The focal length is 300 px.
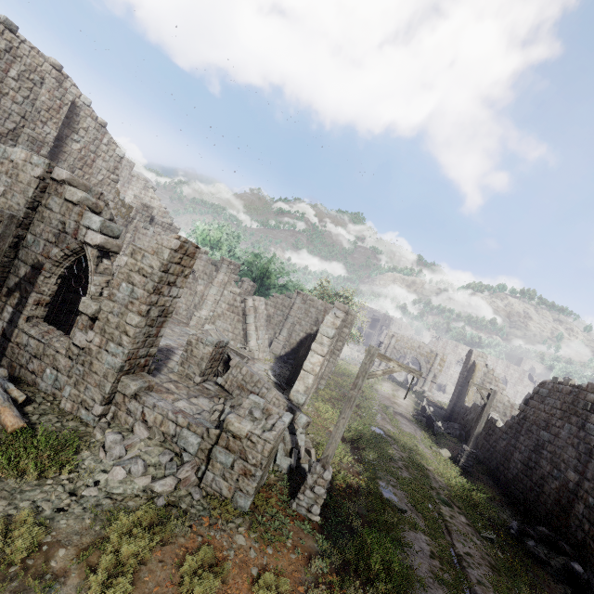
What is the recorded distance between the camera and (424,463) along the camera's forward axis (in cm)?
1478

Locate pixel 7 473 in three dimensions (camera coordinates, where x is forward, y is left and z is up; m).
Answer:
(5.65, 5.50, -3.36)

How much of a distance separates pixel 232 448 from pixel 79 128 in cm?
2248

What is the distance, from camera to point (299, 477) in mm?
9367

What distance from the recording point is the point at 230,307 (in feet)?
76.3

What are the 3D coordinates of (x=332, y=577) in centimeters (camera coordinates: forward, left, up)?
(638, -77, -603)

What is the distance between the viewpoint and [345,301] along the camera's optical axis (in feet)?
104

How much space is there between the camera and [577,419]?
13297 millimetres

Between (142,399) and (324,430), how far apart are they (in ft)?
28.4

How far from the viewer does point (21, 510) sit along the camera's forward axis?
5.23 m

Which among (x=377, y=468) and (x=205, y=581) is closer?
(x=205, y=581)

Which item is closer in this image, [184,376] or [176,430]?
[176,430]

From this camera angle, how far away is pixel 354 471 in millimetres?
11242

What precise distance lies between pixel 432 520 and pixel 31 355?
552 inches

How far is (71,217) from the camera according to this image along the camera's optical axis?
9359 millimetres

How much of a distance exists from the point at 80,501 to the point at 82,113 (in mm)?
22514

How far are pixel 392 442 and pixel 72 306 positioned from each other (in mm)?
16124

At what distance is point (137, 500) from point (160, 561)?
1431mm

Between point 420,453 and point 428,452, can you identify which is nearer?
point 420,453

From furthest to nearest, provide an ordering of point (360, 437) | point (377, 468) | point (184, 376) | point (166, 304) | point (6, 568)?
point (360, 437)
point (184, 376)
point (377, 468)
point (166, 304)
point (6, 568)

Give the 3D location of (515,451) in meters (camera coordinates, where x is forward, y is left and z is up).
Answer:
(16.48, -12.13, -8.58)

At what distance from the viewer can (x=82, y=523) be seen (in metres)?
5.36

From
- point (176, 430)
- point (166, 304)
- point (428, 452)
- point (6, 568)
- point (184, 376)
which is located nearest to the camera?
point (6, 568)
